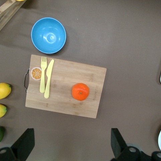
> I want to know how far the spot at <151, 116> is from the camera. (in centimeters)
62.3
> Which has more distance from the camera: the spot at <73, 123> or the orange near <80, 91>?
spot at <73, 123>
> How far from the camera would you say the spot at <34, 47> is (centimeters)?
56.2
